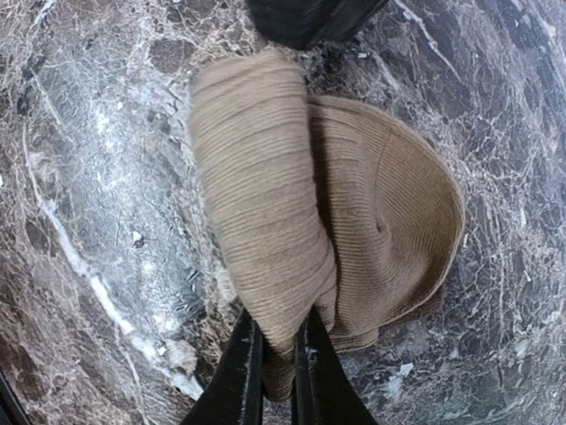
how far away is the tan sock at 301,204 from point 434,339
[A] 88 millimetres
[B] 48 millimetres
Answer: A
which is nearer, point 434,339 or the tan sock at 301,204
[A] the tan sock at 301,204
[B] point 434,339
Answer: A
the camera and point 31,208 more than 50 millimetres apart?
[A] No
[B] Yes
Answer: B
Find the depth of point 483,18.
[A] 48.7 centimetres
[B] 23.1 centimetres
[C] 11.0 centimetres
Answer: C
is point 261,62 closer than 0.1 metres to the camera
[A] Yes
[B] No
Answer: A
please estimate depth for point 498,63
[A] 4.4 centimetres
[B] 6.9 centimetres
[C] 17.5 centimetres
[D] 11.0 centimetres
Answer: D
